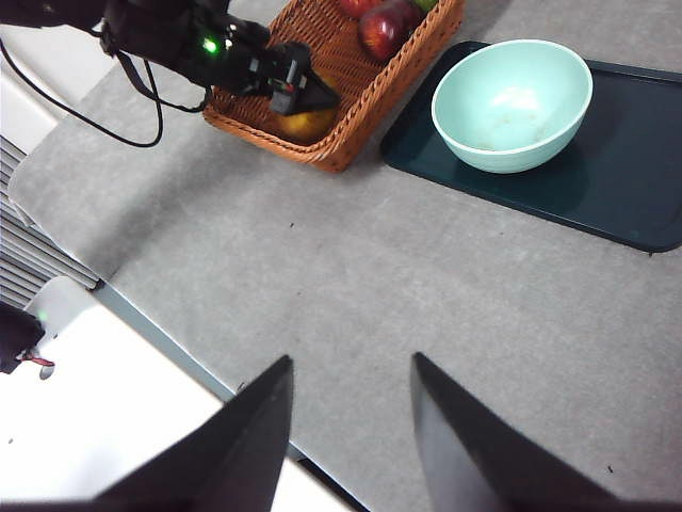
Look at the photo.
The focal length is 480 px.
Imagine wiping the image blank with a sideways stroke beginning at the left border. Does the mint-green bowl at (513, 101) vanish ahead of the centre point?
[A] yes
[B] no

B

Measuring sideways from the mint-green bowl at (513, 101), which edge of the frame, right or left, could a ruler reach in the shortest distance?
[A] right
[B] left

A

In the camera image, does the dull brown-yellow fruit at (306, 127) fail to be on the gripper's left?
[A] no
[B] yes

A

